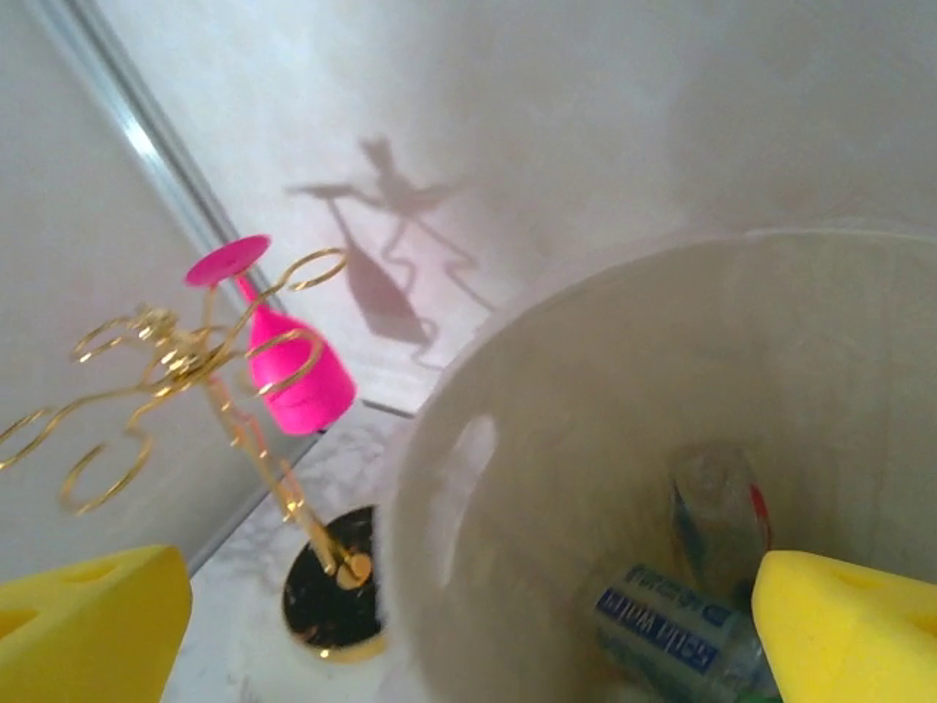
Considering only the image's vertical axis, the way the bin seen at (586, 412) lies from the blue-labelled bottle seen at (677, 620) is up.
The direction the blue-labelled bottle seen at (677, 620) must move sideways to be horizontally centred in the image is left.
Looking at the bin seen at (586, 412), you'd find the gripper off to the left in this shot.
